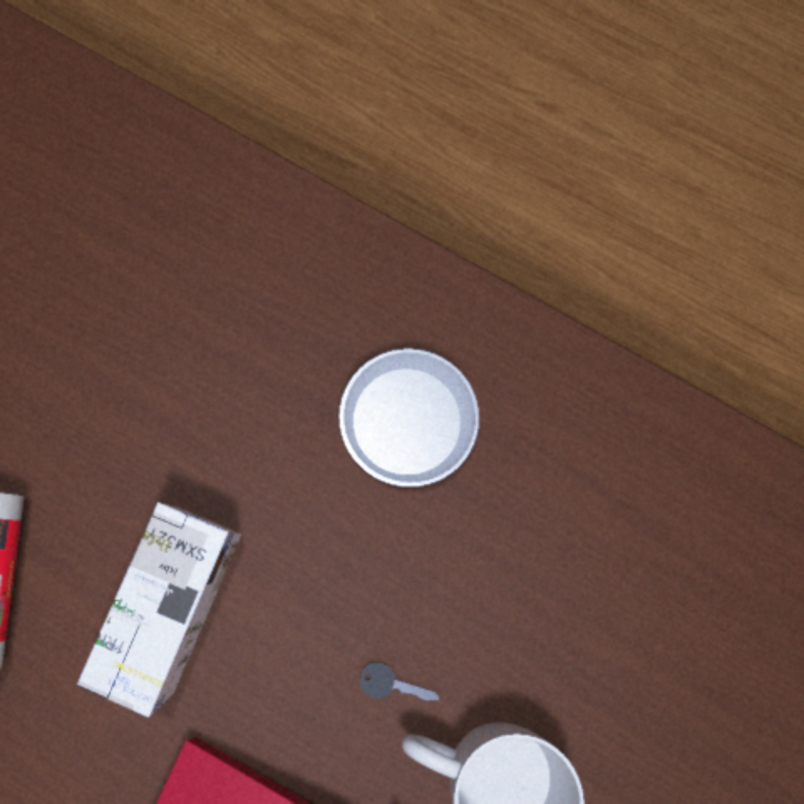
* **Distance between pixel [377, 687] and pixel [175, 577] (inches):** 5.9 inches
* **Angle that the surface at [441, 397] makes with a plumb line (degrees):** 89 degrees
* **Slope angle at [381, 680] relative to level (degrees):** 0 degrees
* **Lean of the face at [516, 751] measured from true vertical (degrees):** 90 degrees
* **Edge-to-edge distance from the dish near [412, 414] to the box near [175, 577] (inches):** 3.4 inches
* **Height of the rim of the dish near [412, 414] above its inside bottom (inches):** 0.7 inches
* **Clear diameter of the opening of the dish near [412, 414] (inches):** 3.3 inches
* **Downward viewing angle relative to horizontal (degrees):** 79 degrees
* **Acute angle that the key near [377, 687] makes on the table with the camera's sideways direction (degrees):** 25 degrees
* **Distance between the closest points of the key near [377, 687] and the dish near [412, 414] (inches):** 4.4 inches
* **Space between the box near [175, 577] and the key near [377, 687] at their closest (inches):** 4.1 inches
